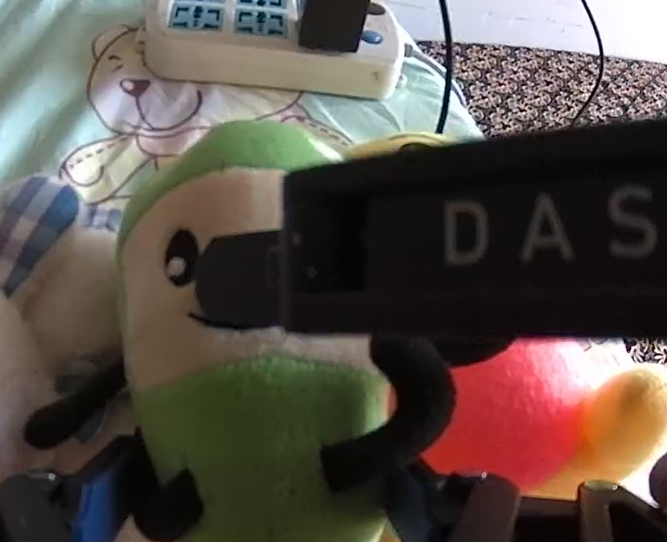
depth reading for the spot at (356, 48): 14 inches
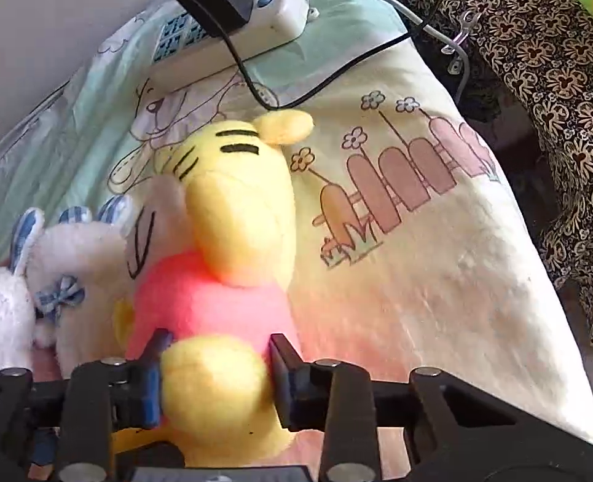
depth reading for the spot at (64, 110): 22 inches
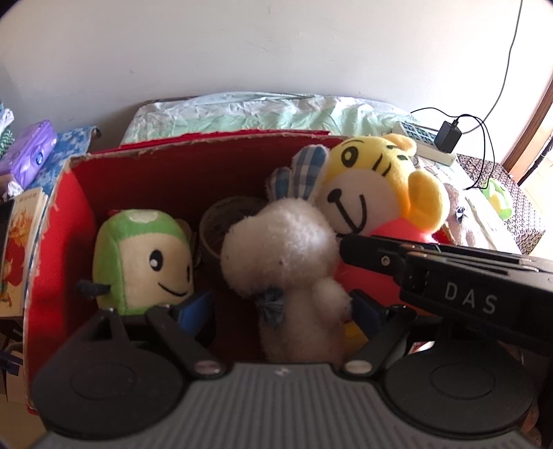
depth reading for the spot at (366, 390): 2 inches
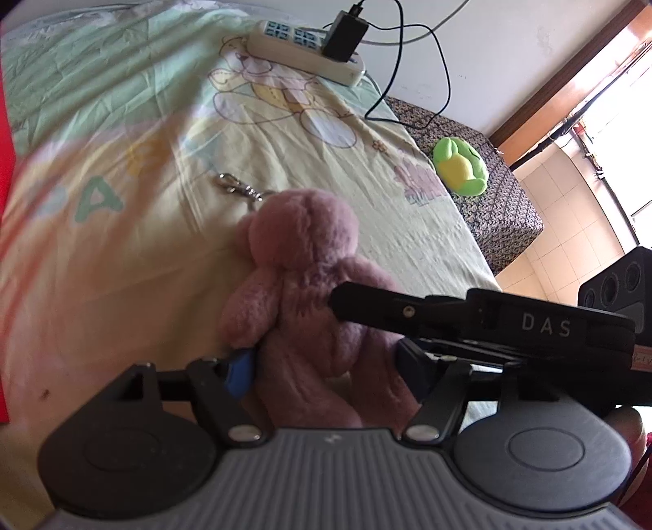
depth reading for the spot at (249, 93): 11 inches
